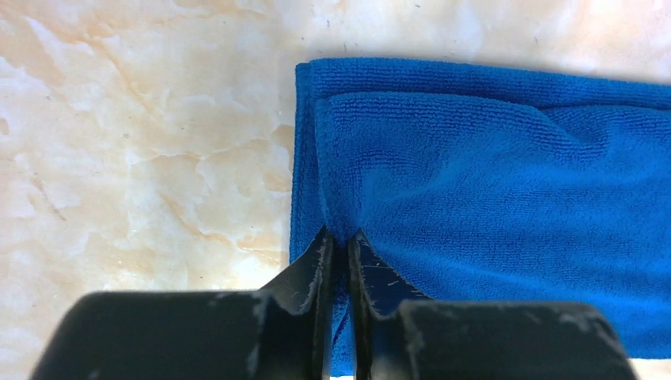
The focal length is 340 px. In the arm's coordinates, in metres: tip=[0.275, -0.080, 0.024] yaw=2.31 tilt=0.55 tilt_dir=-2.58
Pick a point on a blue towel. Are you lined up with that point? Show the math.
Blue towel: pixel (494, 168)
Spot straight below the gripper: (338, 224)
Error right in the picture ~ 0.069 m
Error up in the picture ~ 0.027 m
Picture right, in the arm's axes = (cos(yaw), sin(yaw)) = (cos(2.31), sin(2.31)) = (-0.674, 0.739)
Picture up, in the arm's axes = (-sin(yaw), cos(yaw)) = (-0.739, -0.674)
Move = error right * picture right + error up * picture up = 0.069 * (-0.674, 0.739) + 0.027 * (-0.739, -0.674) = (-0.066, 0.033) m
New position = tip + move = (0.275, -0.080) + (-0.066, 0.033) = (0.209, -0.047) m
Distance to move = sqrt((-0.066)**2 + 0.033**2) = 0.074 m
Lined up (within 0.02 m)? 0.074 >= 0.02, so no
